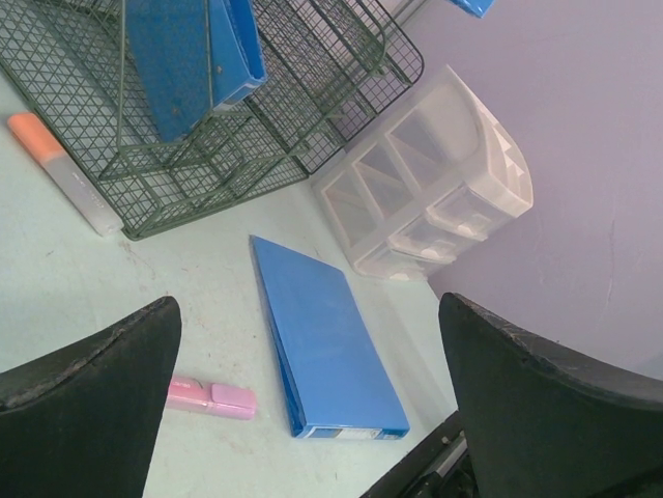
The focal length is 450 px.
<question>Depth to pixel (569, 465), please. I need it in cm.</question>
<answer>The distance from the camera to pixel (569, 465) is 7.6 centimeters.</answer>
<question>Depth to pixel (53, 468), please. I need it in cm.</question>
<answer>The distance from the camera to pixel (53, 468) is 7.4 centimeters.</answer>
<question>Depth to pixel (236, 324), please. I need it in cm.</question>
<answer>The distance from the camera to pixel (236, 324) is 40.9 centimeters.</answer>
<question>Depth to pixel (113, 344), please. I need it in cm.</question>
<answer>The distance from the camera to pixel (113, 344) is 9.7 centimeters.</answer>
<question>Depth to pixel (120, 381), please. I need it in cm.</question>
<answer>The distance from the camera to pixel (120, 381) is 10.0 centimeters.</answer>
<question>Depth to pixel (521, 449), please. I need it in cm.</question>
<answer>The distance from the camera to pixel (521, 449) is 9.3 centimeters.</answer>
